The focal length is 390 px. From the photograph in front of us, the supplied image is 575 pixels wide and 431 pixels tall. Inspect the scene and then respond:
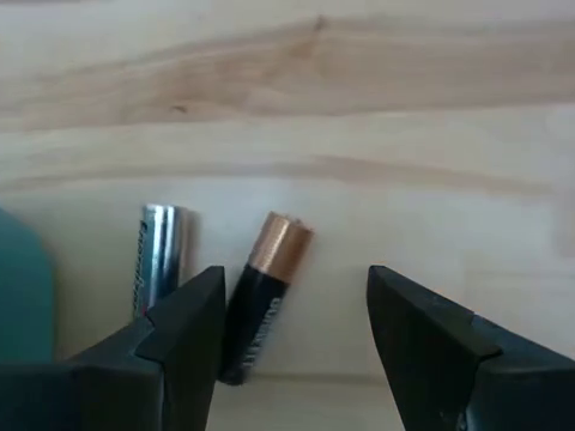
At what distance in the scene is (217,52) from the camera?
12.1 centimetres

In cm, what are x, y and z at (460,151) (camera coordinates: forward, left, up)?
(11.3, -4.9, 1.8)

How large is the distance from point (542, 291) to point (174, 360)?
0.099 metres

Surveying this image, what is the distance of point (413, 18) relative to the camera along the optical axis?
0.385ft

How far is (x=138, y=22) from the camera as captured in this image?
0.124 m

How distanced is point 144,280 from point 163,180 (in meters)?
0.032

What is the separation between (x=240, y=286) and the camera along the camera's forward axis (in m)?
0.109

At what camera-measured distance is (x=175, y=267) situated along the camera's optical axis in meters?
0.113

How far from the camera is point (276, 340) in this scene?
0.113 metres

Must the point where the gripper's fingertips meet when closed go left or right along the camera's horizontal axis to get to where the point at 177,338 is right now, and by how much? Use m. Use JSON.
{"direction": "left", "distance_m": 0.021}

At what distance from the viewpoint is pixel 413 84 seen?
116mm

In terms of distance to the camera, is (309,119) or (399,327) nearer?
(399,327)

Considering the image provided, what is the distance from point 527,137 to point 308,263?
0.071 meters

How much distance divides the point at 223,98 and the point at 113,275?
6.6 cm

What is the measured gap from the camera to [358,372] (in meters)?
0.111

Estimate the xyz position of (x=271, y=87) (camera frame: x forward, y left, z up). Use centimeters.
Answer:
(11.9, 0.5, 3.9)

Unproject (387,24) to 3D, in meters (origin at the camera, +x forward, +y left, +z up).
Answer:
(0.118, -0.030, 0.057)

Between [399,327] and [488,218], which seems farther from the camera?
[488,218]

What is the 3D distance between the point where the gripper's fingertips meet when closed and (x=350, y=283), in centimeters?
1.6

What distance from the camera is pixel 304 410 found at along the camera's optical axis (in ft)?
0.364

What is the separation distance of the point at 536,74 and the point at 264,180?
0.082 m

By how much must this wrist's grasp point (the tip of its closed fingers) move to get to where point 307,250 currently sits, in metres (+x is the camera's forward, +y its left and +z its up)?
(0.005, -0.003, 0.009)

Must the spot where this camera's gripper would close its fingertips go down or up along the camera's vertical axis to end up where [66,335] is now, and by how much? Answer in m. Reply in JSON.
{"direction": "down", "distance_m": 0.019}

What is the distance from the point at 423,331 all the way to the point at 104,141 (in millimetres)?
107
